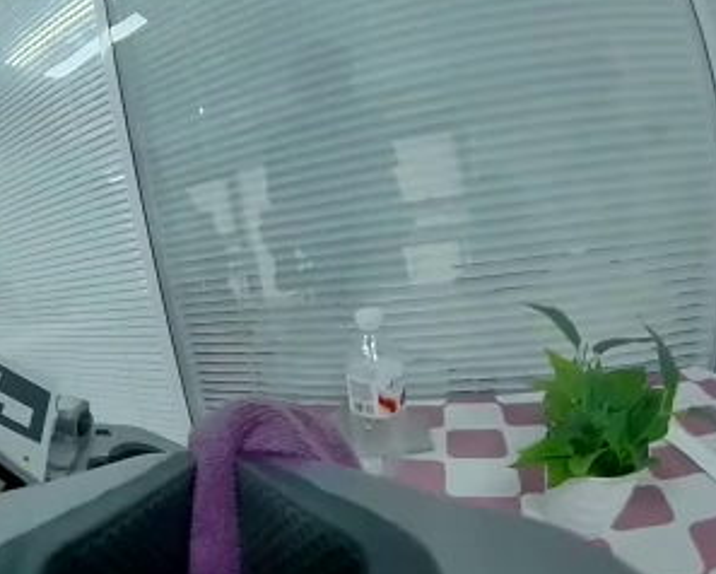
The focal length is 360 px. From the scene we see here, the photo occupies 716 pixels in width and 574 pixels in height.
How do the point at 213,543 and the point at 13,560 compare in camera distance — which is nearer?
the point at 13,560

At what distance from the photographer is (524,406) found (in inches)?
23.99

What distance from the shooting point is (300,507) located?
0.245ft

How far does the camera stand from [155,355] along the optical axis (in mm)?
730

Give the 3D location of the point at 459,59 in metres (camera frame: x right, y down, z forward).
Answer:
(0.181, -0.351, 0.549)

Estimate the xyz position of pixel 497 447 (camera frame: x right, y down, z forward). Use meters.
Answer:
(0.207, 0.222, 0.521)

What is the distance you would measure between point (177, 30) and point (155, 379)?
0.774m

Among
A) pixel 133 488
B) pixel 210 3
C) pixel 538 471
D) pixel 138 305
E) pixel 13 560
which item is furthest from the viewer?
pixel 138 305

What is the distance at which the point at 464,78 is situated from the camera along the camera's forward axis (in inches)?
21.89

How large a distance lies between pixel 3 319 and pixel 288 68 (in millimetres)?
1108

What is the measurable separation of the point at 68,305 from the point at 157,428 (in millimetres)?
400

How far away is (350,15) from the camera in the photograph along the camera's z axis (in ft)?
1.767

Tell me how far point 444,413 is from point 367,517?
58.9cm

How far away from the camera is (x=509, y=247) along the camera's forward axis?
616 millimetres

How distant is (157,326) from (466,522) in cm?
77.4

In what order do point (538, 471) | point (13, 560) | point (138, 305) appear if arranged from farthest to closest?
point (138, 305) > point (538, 471) > point (13, 560)

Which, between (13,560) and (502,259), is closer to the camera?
(13,560)

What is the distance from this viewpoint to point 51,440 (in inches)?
6.00

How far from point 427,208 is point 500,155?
0.142 meters

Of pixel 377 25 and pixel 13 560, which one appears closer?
pixel 13 560

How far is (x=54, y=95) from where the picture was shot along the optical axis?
0.587 metres

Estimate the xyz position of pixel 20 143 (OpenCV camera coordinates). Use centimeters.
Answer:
(-83.4, -38.4, 62.3)

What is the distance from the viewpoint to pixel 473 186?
59.9 centimetres
